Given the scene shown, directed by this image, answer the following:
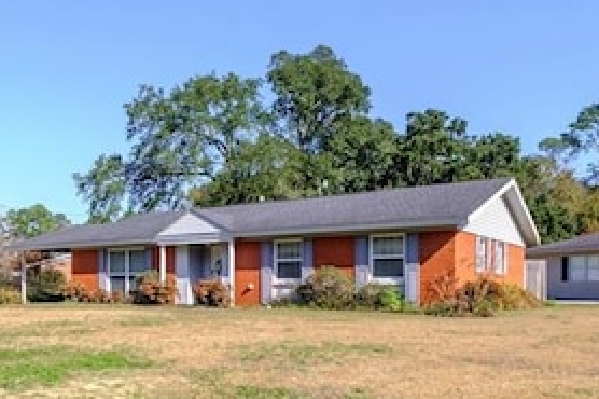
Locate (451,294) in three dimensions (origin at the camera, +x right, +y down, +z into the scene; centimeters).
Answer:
(459, 297, 2110)

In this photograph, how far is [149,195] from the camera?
4686 centimetres

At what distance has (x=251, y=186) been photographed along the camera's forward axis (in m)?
43.5

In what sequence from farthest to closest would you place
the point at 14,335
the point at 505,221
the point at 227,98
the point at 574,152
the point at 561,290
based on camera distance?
the point at 574,152, the point at 227,98, the point at 561,290, the point at 505,221, the point at 14,335

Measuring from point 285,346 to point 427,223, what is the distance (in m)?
10.8

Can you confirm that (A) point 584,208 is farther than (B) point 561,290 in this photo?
Yes

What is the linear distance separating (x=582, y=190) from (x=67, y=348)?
174 ft

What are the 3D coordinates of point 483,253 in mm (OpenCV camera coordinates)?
(6176, 1924, 23722)

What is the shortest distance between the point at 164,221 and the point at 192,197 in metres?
17.5

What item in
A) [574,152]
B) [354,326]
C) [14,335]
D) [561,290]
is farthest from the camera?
[574,152]

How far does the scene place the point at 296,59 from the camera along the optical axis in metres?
50.9

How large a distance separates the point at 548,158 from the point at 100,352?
57.6 metres

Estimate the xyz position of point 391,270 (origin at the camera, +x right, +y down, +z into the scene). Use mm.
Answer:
(2958, 2404, 22593)

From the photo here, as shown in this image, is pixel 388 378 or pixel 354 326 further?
pixel 354 326

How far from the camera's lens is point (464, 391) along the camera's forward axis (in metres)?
7.50

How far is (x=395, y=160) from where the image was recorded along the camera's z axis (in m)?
43.9

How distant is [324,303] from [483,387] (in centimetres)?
1446

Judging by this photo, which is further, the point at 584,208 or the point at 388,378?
the point at 584,208

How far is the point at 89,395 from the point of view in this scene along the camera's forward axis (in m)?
6.99

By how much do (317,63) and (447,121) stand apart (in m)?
11.9

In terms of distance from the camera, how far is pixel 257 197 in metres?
43.4

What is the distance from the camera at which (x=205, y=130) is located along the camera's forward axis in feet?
151

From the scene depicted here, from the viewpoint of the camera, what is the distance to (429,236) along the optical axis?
72.2ft
